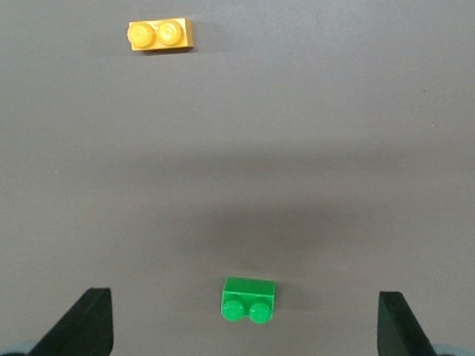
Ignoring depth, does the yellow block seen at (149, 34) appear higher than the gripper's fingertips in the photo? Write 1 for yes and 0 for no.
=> 1
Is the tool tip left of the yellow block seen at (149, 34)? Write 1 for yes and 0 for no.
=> 0
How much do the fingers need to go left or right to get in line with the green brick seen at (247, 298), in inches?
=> left: 1.0
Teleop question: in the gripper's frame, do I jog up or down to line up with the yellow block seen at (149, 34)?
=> up
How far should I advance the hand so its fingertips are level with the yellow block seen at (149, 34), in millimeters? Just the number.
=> 348
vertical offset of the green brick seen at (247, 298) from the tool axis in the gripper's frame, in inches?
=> down: 6.8
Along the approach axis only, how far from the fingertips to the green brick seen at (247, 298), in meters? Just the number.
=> 0.363
